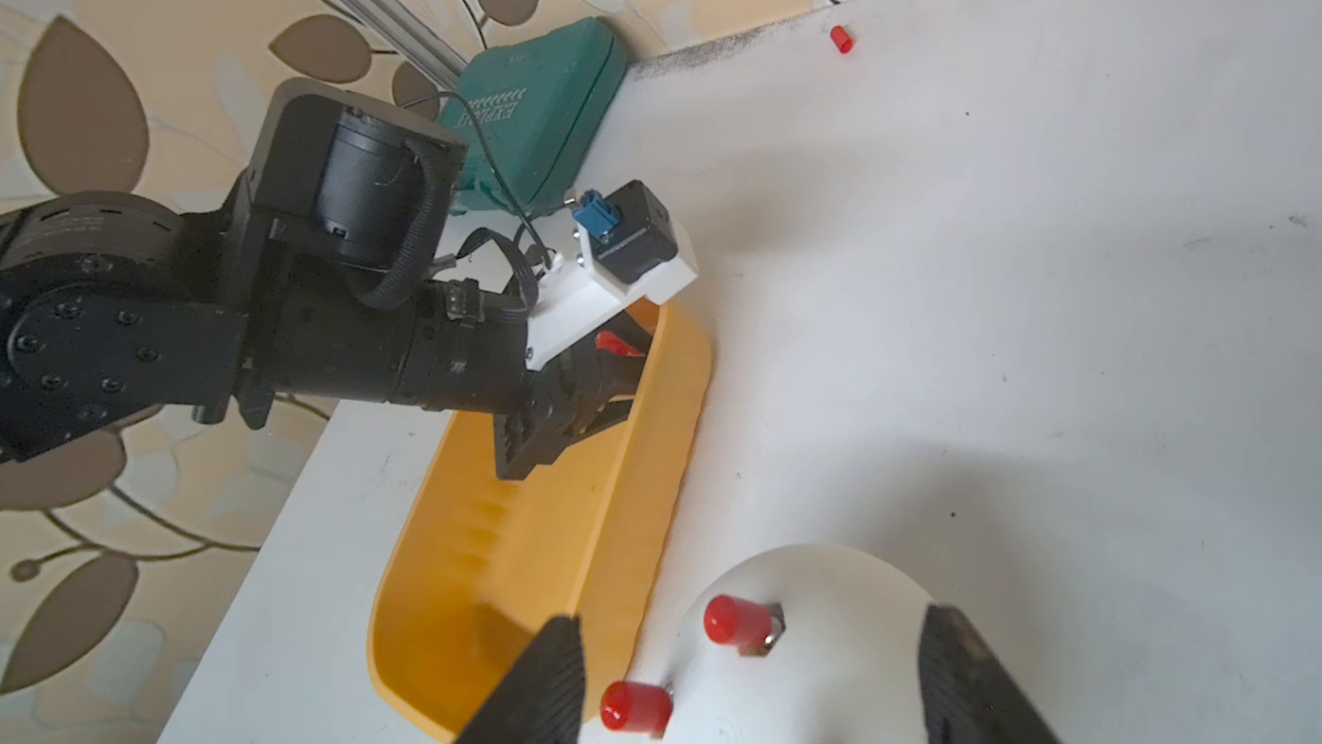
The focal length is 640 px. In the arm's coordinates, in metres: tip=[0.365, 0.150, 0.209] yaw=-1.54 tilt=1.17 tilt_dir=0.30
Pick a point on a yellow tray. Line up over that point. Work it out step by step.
Yellow tray: pixel (533, 549)
Spot straight below the gripper: (1035, 735)
Error right in the picture ~ -0.286 m
Error up in the picture ~ 0.101 m
Picture right, in the arm's axes = (cos(yaw), sin(yaw)) = (cos(-1.54), sin(-1.54)) = (0.031, -1.000)
Picture up, in the arm's axes = (-sin(yaw), cos(yaw)) = (1.000, 0.031)
Move = error right * picture right + error up * picture up = -0.286 * (0.031, -1.000) + 0.101 * (1.000, 0.031) = (0.092, 0.289) m
Goal = tip + move = (0.365, 0.150) + (0.092, 0.289) = (0.457, 0.439) m
Distance to move = sqrt(0.092**2 + 0.289**2) = 0.303 m
Lined up before moving (within 0.02 m)? 0.303 >= 0.02, so no
